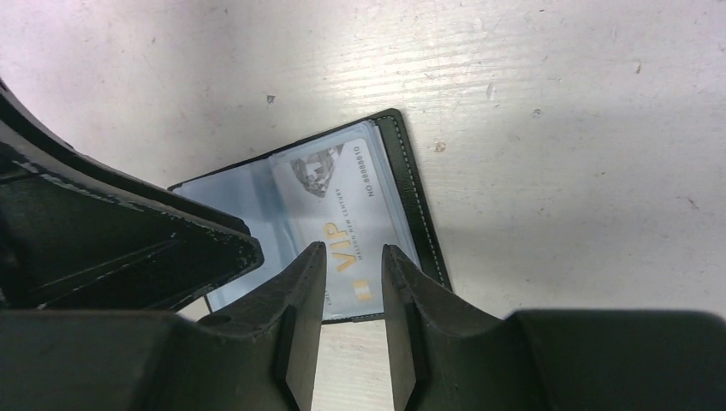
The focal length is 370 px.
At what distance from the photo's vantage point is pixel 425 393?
0.064 meters

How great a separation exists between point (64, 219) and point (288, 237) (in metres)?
0.102

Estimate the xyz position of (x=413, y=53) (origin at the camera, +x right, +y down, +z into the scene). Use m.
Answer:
(0.024, -0.069, 0.170)

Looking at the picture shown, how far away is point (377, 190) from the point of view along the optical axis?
0.181 metres

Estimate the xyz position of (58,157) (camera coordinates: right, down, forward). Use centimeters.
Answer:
(-9.6, -1.5, 11.7)

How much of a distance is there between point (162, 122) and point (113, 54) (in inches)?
2.13

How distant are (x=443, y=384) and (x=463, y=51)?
0.146m

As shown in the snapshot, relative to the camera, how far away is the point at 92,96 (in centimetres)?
24.4

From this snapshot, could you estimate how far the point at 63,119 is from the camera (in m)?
0.259

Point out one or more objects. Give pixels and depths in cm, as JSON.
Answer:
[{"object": "card", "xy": [342, 197], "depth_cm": 18.6}, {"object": "holder", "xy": [413, 188], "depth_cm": 17.7}]

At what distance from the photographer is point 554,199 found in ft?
0.535

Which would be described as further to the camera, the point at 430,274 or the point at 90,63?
the point at 90,63

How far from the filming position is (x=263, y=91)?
0.200m

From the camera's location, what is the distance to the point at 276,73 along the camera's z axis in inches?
7.69

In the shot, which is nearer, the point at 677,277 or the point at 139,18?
the point at 677,277

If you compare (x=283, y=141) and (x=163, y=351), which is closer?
(x=163, y=351)

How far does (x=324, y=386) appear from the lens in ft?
0.758

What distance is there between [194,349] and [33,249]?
11.3 centimetres
